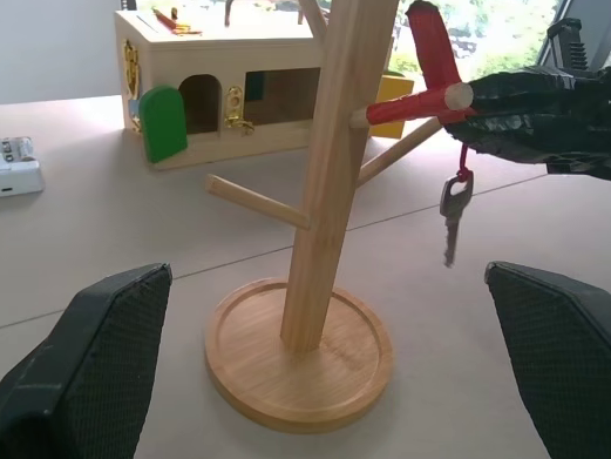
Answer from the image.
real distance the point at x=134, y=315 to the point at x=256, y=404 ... 19 centimeters.
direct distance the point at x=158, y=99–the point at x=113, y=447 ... 43 centimeters.
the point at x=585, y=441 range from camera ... 7 centimeters.
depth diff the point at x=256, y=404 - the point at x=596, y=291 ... 17 centimeters.
